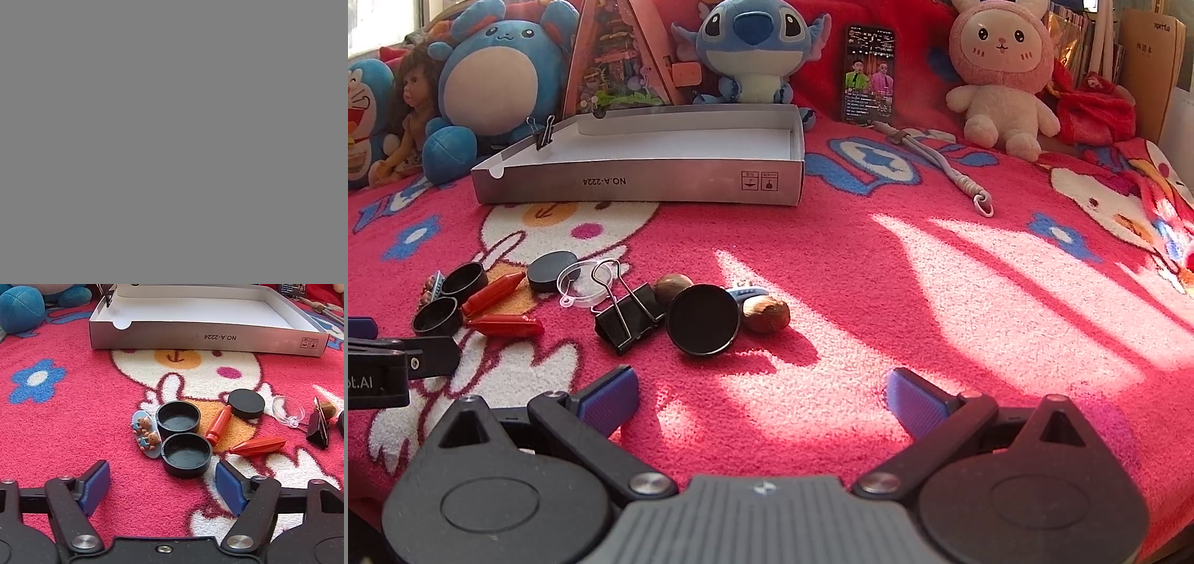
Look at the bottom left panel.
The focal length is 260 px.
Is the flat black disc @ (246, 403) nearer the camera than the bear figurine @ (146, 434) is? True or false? false
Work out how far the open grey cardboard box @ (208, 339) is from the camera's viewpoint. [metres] approx. 0.285 m
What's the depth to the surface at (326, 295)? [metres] approx. 0.523 m
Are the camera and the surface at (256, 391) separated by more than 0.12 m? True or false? true
